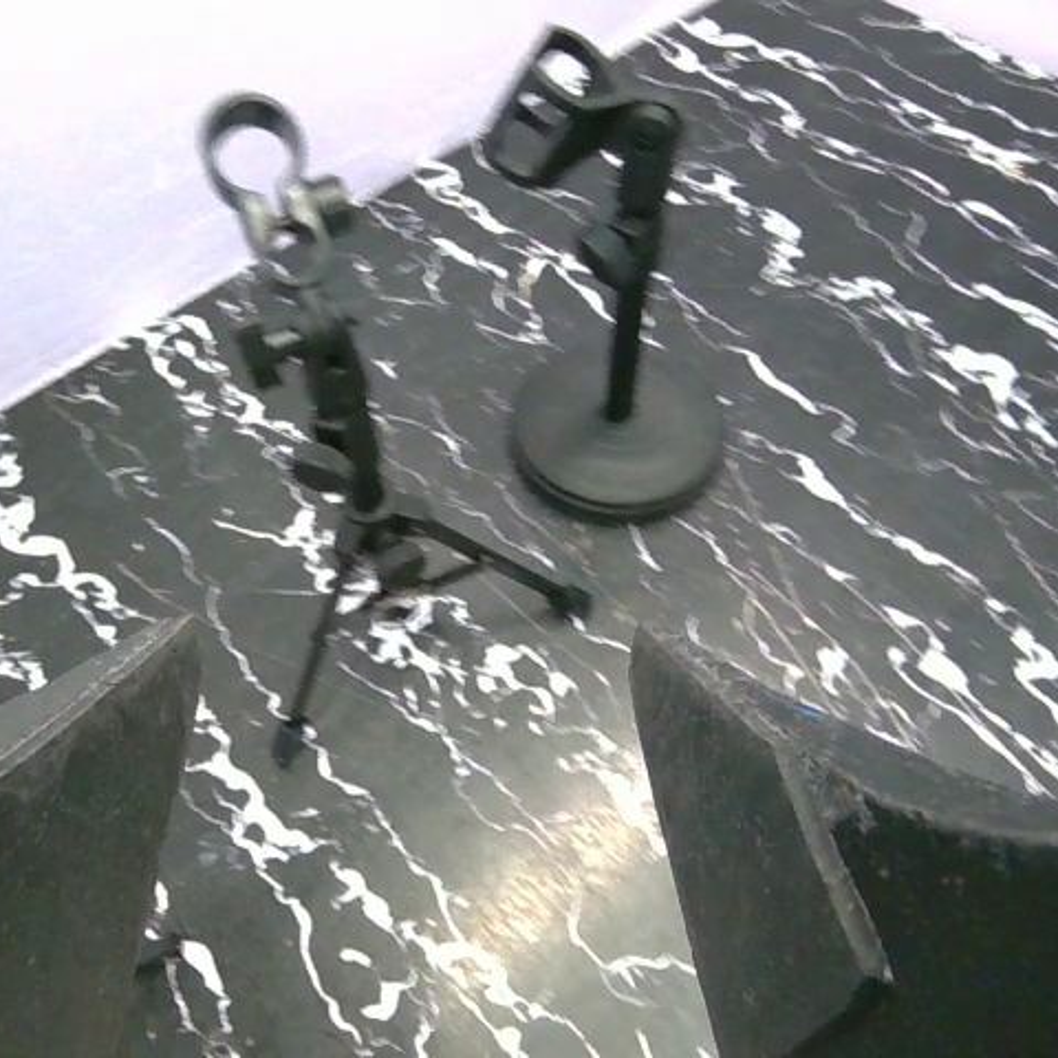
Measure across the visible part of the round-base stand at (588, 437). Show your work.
Physical span ~ 10.8 cm
Edges: (512, 435), (721, 443)
Span in the image = sqrt((721 - 512)**2 + (443 - 435)**2) = 209 px
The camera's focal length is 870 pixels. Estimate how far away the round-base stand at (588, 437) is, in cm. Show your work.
Depth = focal length * physical span / span in the image = 870 * 10.8 / 209 = 45.0 cm
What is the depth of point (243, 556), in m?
0.454
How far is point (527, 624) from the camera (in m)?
0.420
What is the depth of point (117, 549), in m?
0.462
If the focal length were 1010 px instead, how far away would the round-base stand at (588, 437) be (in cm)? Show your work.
Depth = focal length * physical span / span in the image = 1010 * 10.8 / 209 = 52.2 cm
